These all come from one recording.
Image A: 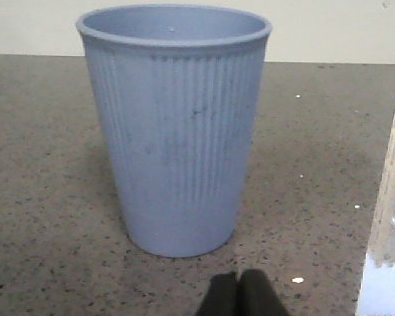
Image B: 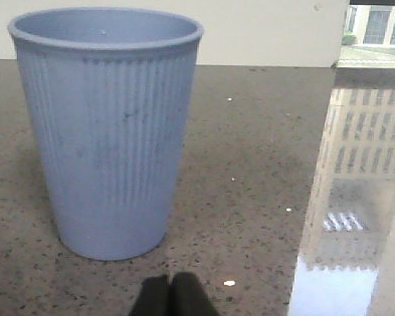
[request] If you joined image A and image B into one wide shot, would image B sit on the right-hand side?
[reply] yes
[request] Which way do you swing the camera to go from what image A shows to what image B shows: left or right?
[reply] right
